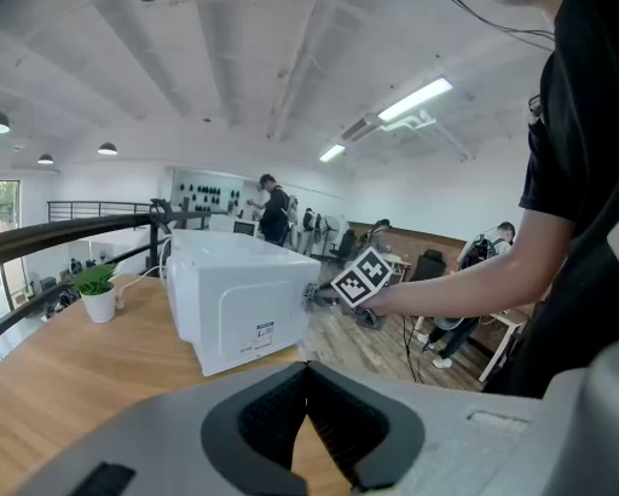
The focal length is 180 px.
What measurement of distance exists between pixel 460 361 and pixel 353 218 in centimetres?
446.8

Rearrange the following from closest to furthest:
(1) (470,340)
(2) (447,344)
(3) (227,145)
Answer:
(2) (447,344), (1) (470,340), (3) (227,145)

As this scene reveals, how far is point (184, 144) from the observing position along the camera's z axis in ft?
14.461

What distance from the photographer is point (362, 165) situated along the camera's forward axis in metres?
5.262

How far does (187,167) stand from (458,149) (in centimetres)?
637.1

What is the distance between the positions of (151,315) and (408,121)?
10.588 ft

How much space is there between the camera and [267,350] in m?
0.409

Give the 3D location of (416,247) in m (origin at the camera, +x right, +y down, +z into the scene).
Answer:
(2.072, -0.044, 3.276)

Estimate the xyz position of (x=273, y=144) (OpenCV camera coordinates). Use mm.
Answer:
(-1034, -3076, 5065)

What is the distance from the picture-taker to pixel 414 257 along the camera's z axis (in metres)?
3.282

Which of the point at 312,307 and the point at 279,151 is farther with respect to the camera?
the point at 279,151

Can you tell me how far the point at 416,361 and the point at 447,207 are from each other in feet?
8.474

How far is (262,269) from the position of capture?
1.162ft

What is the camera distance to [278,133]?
447.6cm

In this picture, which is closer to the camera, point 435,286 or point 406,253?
point 435,286

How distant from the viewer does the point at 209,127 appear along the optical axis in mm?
4518

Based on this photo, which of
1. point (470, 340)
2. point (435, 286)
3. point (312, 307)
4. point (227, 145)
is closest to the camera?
point (435, 286)

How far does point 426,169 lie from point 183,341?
4.317 metres

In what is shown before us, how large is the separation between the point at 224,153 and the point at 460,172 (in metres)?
5.657

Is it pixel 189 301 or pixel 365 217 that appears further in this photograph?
pixel 365 217

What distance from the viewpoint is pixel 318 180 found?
217.17 inches

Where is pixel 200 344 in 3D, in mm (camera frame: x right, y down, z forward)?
(-209, 179, 287)

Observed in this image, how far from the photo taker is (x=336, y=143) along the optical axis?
11.897ft
